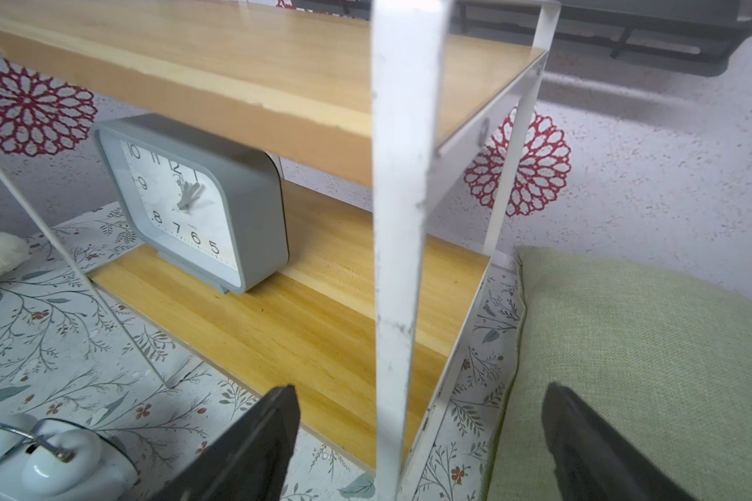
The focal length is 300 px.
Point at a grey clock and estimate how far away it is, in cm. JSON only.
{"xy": [198, 187], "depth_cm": 21.4}
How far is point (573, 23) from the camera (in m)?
0.278
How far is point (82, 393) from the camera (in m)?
0.325
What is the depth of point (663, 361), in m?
0.261
